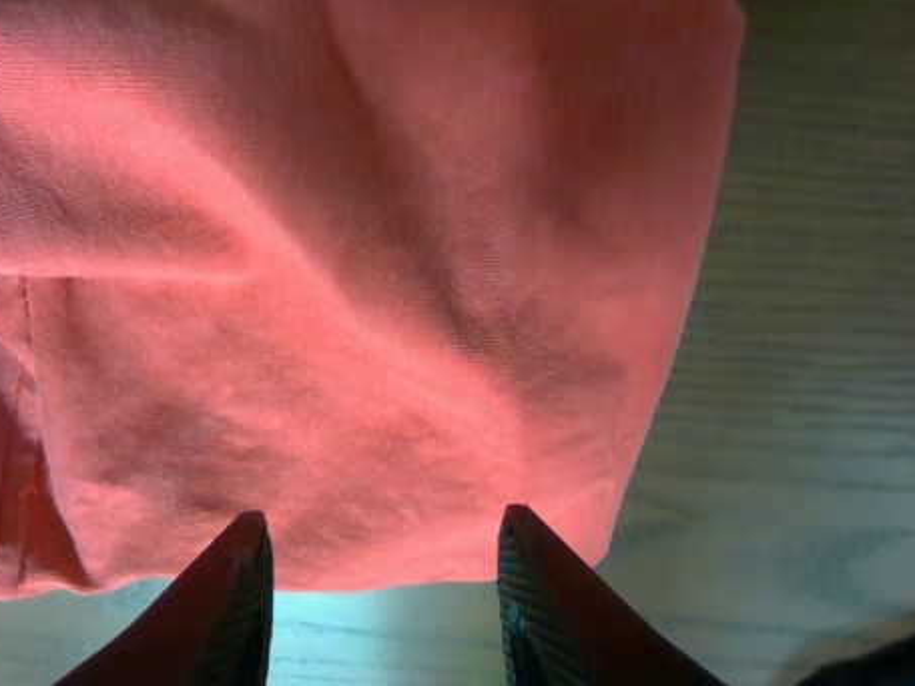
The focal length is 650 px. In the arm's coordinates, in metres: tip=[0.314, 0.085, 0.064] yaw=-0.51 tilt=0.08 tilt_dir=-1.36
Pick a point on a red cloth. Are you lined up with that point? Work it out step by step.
Red cloth: at (197, 331)
Going straight down, the gripper lands at: (366, 315)
Offset right in the picture ≈ -0.039 m
Offset up in the picture ≈ 0.002 m
Picture right, in the arm's axes = (cos(yaw), sin(yaw)) = (cos(-0.51), sin(-0.51)) = (0.873, -0.488)
Picture up, in the arm's axes = (-sin(yaw), cos(yaw)) = (0.488, 0.873)
Move = offset right × picture right + offset up × picture up = -0.039 × (0.873, -0.488) + 0.002 × (0.488, 0.873) = (-0.033, 0.021) m
New position = tip + move = (0.314, 0.085) + (-0.033, 0.021) = (0.281, 0.106) m
Length of the move = √((-0.033)² + 0.021²) = 0.039 m
Lined up (within 0.02 m)? 0.039 ≥ 0.02, so no
